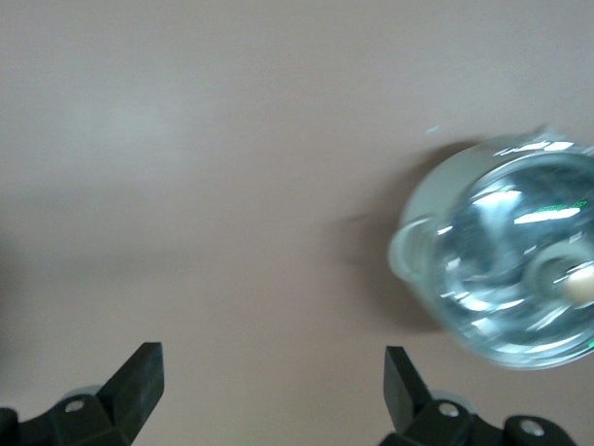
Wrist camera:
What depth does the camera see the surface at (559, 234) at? 0.459 m
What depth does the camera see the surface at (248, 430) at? 0.589 m
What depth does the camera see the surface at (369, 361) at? 0.562 m
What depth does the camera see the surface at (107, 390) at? 0.116 m
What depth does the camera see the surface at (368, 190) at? 0.509 m
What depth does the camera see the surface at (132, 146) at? 0.497 m
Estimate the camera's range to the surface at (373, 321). 0.548 m
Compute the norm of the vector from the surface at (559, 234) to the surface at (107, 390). 0.516 m
